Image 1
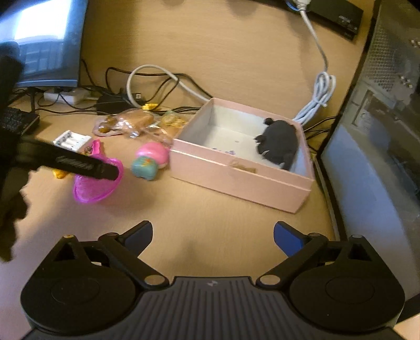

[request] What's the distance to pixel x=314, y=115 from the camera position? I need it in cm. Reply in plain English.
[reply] About 38.2cm from the camera.
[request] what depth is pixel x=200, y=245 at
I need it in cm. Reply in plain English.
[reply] Roughly 22.4cm.
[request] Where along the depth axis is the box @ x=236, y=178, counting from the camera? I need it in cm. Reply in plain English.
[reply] Its depth is about 26.6cm.
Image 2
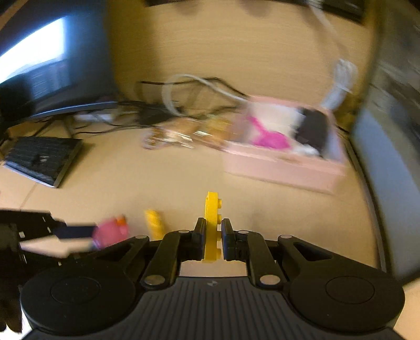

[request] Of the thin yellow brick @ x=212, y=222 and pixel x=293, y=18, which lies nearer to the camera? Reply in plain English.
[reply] Going with the thin yellow brick @ x=212, y=222.
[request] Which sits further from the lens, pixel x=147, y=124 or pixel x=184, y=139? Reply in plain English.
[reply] I'd go with pixel x=147, y=124.
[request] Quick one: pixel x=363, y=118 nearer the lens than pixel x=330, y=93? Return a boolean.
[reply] true
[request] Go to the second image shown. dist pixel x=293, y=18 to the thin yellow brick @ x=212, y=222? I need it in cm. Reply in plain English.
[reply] 42.7cm
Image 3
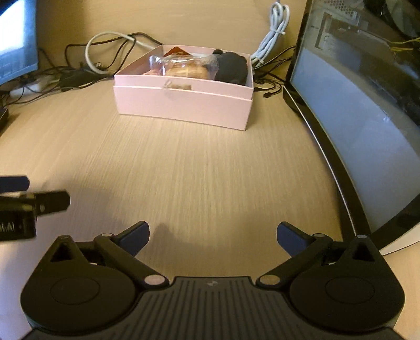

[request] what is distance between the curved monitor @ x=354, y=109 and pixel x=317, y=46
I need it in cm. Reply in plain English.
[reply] roughly 15.4cm
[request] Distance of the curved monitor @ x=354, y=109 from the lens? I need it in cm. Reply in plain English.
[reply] Approximately 17.5cm.
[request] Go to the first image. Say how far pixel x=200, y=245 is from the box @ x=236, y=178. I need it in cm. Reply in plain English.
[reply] About 10.1cm.
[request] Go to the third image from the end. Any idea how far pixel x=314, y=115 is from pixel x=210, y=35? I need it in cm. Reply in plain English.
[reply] It comes to 28.6cm.
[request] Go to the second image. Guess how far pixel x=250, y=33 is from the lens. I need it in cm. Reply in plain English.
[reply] The depth is 33.3cm.
